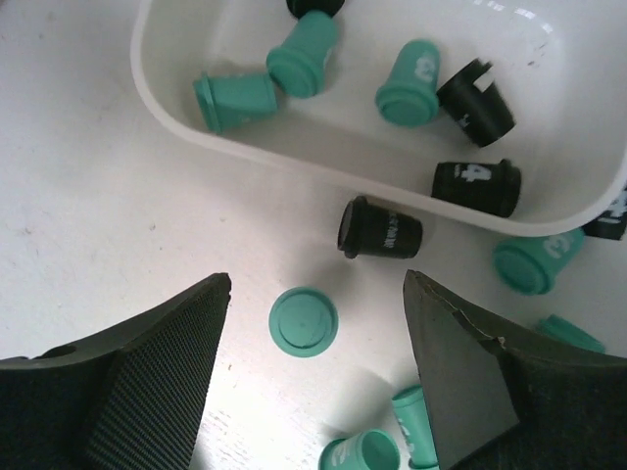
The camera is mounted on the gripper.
(1) Is the shallow white plastic storage basket seen at [555, 51] left or right of the robot hand?
Solution: Right
